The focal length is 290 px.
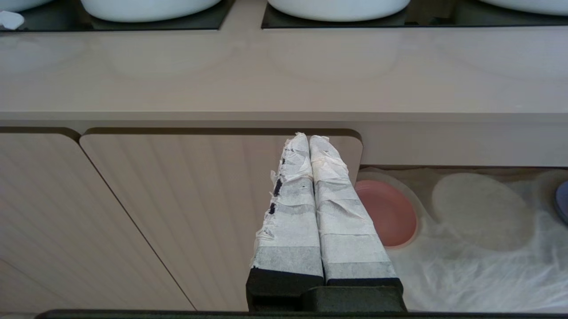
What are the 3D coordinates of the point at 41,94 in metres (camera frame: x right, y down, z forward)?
(-0.350, -0.097, 0.409)

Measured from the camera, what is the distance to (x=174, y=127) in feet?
1.255

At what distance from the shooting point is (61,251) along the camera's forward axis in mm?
649

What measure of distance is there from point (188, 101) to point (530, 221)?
833mm

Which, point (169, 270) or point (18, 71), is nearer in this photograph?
point (18, 71)

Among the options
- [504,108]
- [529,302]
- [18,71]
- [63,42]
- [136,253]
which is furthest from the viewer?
[529,302]

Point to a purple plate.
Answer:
[562, 201]

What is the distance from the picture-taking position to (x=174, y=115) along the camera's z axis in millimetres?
368

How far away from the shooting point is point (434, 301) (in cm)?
75.0

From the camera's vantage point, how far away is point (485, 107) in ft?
1.147

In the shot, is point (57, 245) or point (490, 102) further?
point (57, 245)

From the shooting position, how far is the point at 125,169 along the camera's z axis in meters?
0.432

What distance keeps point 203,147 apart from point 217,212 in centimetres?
14.8

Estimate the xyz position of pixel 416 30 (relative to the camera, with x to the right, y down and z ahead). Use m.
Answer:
(0.236, -0.237, 0.519)

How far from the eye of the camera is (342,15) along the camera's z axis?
529mm

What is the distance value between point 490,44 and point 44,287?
1.232m

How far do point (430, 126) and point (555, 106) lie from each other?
14.7cm

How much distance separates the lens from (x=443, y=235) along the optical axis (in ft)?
2.278
